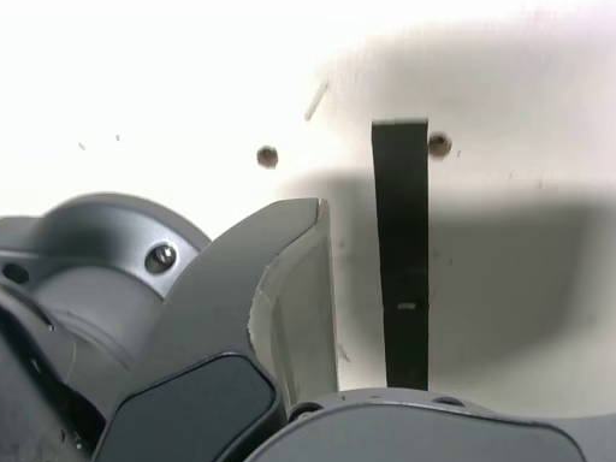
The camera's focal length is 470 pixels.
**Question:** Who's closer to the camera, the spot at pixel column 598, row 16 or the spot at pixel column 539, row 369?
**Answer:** spot at pixel column 598, row 16

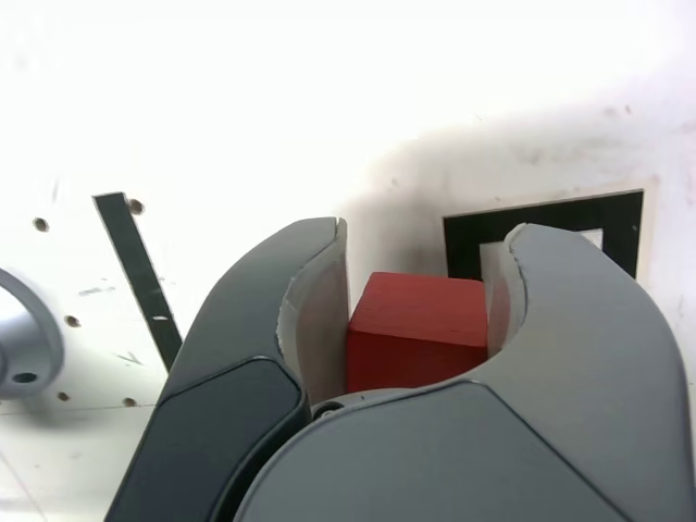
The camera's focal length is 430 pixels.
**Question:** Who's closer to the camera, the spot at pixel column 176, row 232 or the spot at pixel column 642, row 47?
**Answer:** spot at pixel column 642, row 47

